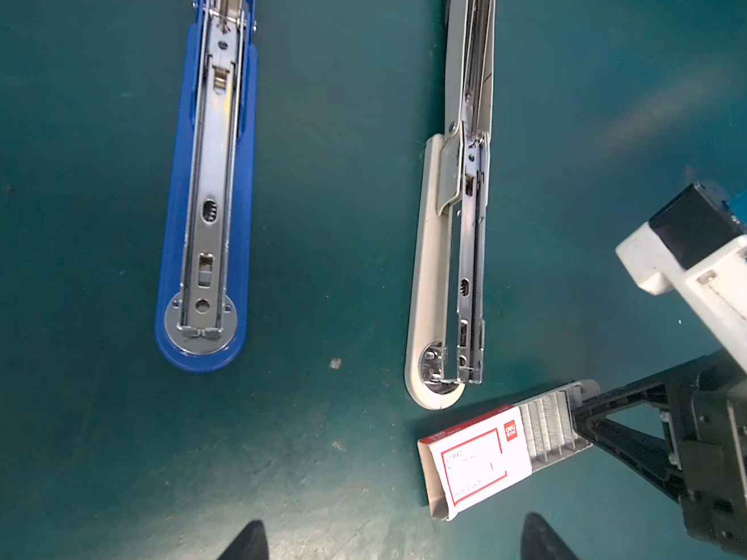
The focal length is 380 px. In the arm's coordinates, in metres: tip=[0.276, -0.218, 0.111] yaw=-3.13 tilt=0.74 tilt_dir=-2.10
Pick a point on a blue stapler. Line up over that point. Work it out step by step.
Blue stapler: at (209, 223)
Going straight down, the gripper lands at: (300, 443)
Gap right in the image ≈ -0.045 m
Gap up in the image ≈ 0.089 m
Image right, in the arm's axes = (cos(yaw), sin(yaw)) = (cos(-3.13), sin(-3.13)) = (-1.000, -0.012)
Image up, in the arm's axes = (-sin(yaw), cos(yaw)) = (0.012, -1.000)
Move = gap right × image right + gap up × image up = -0.045 × (-1.000, -0.012) + 0.089 × (0.012, -1.000) = (0.046, -0.088) m
Target = tip + move = (0.276, -0.218) + (0.046, -0.088) = (0.322, -0.306) m
Distance to move = √(0.046² + (-0.088)²) = 0.099 m
Lined up to begin with (within 0.02 m)? 0.099 ≥ 0.02, so no
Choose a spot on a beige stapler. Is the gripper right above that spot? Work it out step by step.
Beige stapler: at (449, 271)
Going straight down, the gripper lands at: (300, 443)
Gap right in the image ≈ 0.078 m
Gap up in the image ≈ 0.083 m
Image right, in the arm's axes = (cos(yaw), sin(yaw)) = (cos(-3.13), sin(-3.13)) = (-1.000, -0.012)
Image up, in the arm's axes = (-sin(yaw), cos(yaw)) = (0.012, -1.000)
Move = gap right × image right + gap up × image up = 0.078 × (-1.000, -0.012) + 0.083 × (0.012, -1.000) = (-0.077, -0.084) m
Target = tip + move = (0.276, -0.218) + (-0.077, -0.084) = (0.199, -0.302) m
Distance to move = √((-0.077)² + (-0.084)²) = 0.114 m
Lined up (within 0.02 m)? 0.114 ≥ 0.02, so no
